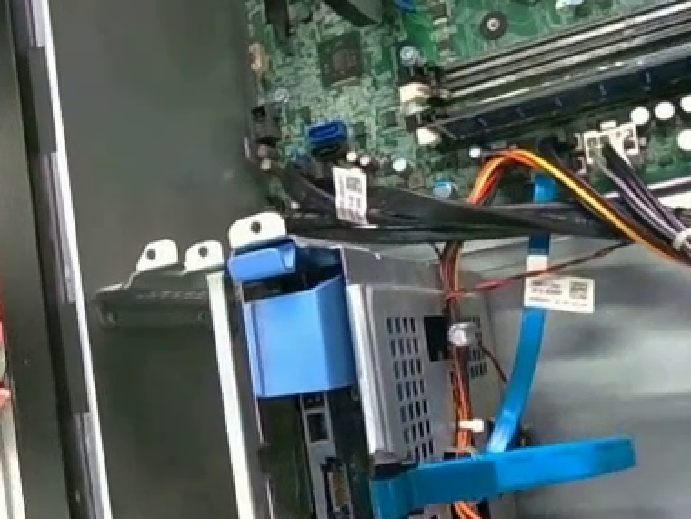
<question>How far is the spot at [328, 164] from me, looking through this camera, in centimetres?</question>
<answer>about 34.5 centimetres</answer>
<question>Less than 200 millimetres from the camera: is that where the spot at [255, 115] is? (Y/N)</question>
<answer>N</answer>
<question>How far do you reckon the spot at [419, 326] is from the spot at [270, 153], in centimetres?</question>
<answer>about 15.1 centimetres</answer>
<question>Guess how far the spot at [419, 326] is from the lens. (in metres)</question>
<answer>about 0.234 metres</answer>
